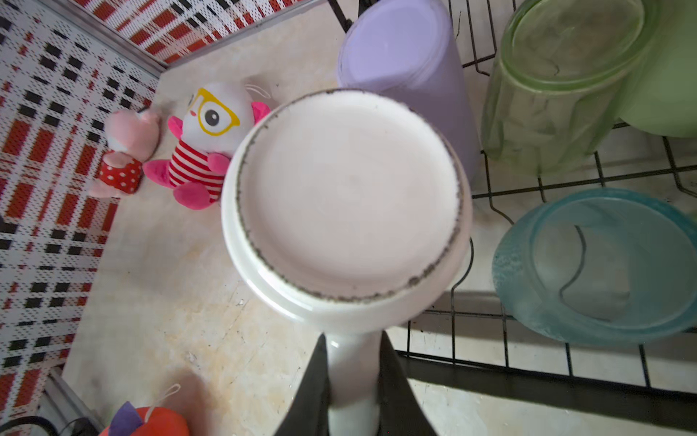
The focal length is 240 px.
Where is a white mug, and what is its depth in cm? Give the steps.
Position in the image: (347, 200)
Opposite edges: (268, 303), (469, 190)
Apparent span = sqrt((469 - 268)**2 + (303 - 190)**2) = 231 px
Actual span ~ 6.7 cm
Distance = focal length * actual span / apparent span = 240 * 6.7 / 231 = 7.0 cm
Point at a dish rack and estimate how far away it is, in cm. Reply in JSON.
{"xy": [458, 370], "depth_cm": 19.2}
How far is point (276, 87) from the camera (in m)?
0.42
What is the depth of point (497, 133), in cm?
18.0
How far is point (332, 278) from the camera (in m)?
0.07
